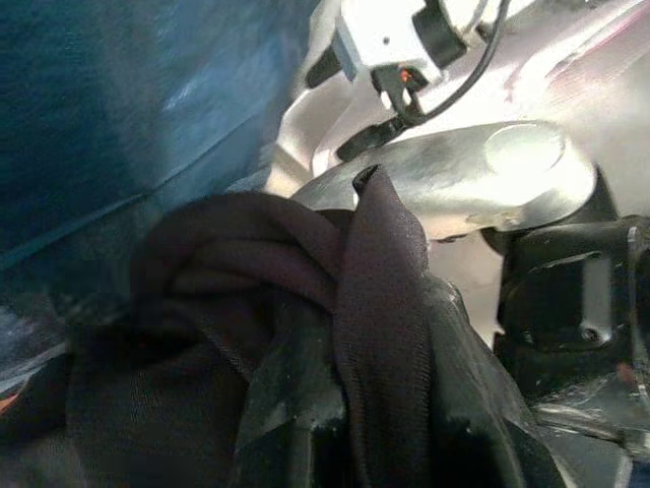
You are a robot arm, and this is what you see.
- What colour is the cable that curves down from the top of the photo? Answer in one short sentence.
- The cable is black.
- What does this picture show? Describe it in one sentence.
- A close-up view shows dark fabric bunched up over a gripper's black fingers, with a shiny blue sheet on the left and silver and black machine parts with a cable on the right.
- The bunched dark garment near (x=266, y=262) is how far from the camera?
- 8.2 centimeters
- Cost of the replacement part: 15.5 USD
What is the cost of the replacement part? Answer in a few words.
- 15.5 USD
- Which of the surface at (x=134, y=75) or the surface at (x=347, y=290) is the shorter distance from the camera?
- the surface at (x=347, y=290)
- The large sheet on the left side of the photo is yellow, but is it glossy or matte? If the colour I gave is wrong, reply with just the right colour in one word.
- Blue
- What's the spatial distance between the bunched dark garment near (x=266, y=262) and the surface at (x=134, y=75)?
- 20.0 centimeters
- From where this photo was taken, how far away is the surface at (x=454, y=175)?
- 29.8 centimeters
